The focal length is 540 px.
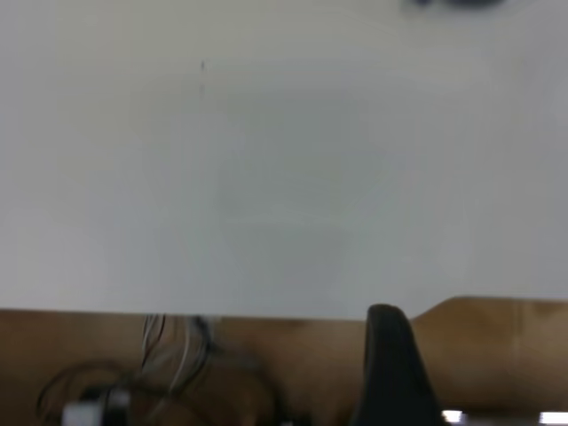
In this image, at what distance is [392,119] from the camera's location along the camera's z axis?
500mm

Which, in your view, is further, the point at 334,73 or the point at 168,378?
the point at 168,378

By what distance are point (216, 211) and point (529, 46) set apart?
0.328 m

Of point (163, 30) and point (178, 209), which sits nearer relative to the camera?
point (178, 209)

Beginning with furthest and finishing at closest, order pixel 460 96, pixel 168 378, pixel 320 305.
pixel 168 378
pixel 460 96
pixel 320 305

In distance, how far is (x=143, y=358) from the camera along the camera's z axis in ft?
4.324

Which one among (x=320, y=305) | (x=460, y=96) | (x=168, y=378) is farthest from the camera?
(x=168, y=378)

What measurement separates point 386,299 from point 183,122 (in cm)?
24.4

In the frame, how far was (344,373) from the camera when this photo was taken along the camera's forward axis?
51.47 inches

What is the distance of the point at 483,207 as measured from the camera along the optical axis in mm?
483

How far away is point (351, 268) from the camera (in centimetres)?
47.5

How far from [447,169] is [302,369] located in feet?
3.026

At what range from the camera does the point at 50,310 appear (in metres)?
0.473

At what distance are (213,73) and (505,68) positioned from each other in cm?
27.1

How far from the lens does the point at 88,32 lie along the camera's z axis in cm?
52.2

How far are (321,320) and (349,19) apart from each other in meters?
0.285

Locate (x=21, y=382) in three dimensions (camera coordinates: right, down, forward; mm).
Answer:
(-644, 391, 1319)

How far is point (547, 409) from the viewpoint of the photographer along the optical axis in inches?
52.13

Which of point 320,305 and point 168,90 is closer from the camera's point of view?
point 320,305

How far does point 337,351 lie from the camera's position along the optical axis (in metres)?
1.311

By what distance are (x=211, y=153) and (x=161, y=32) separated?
0.426 feet

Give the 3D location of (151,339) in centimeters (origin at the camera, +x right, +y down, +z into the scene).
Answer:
(-33.6, 29.1, 132.3)

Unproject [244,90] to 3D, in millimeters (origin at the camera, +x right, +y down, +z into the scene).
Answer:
(-42, -121, 508)
